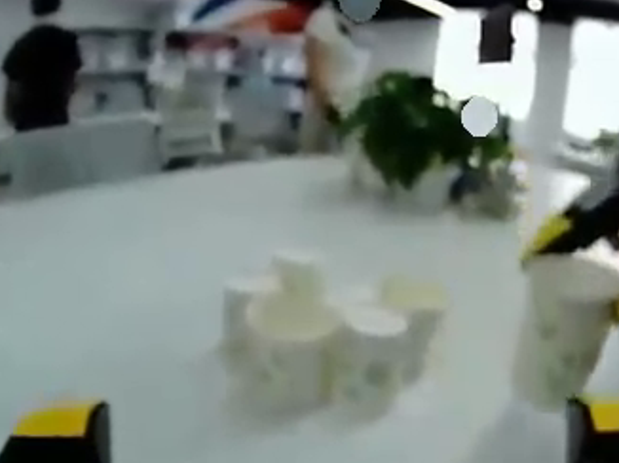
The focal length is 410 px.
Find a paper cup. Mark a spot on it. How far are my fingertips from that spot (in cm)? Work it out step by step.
Where the fingertips would meet: pixel (318, 389), depth ≈ 12.4 cm
Paper cup: pixel (293, 331), depth ≈ 29.7 cm
Forward = object depth − fingertip depth = 29.7 − 12.4 = 17.3 cm
Right of the fingertips ≈ -2.2 cm
Down from the fingertips ≈ 2.3 cm
Distance = √(forward² + right² + down²) = √(17.3² + (-2.2)² + 2.3²) = 17.6 cm
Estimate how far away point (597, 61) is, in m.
3.97
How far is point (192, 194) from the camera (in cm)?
91.0
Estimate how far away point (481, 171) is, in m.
0.90
